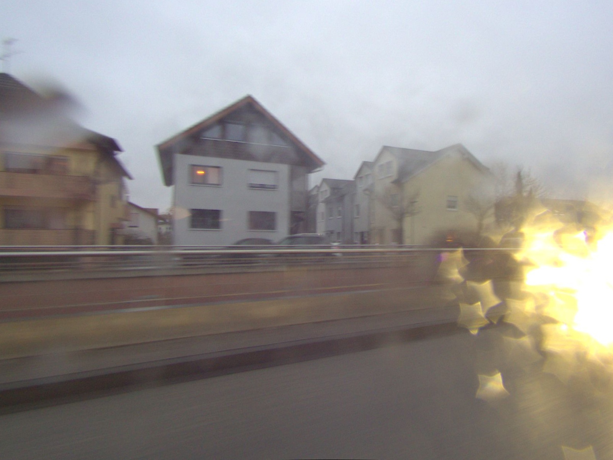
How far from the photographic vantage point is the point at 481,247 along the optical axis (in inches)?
308

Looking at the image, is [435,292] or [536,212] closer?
[435,292]

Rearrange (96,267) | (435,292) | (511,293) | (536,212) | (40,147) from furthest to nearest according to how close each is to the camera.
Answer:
(536,212), (40,147), (511,293), (435,292), (96,267)

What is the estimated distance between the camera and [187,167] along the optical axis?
24.4 meters

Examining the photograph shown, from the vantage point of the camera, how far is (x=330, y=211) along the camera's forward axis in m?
44.5

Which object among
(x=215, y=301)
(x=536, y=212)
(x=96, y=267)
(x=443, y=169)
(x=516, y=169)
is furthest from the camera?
(x=516, y=169)

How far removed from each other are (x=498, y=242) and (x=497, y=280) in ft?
5.66

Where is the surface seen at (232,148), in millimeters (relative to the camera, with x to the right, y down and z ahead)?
(-4814, -5140, 25307)

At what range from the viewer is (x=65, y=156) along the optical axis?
22.3 m

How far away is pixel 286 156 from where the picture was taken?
26.5 meters

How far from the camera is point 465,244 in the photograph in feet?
29.1

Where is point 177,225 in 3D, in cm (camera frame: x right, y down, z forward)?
(-796, -27, 2416)

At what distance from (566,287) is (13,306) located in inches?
517

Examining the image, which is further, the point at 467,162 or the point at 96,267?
the point at 467,162

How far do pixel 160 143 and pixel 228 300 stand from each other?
1378 centimetres

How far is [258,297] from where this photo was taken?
14.0 meters

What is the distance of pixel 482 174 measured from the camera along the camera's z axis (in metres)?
33.2

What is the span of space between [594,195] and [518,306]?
89.4 feet

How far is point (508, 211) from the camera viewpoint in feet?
132

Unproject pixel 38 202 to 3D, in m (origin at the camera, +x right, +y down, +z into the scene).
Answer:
(-14.66, -1.46, 21.88)

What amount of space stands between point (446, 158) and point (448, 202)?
3626mm

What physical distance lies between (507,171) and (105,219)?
37207mm

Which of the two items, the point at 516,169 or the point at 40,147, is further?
the point at 516,169
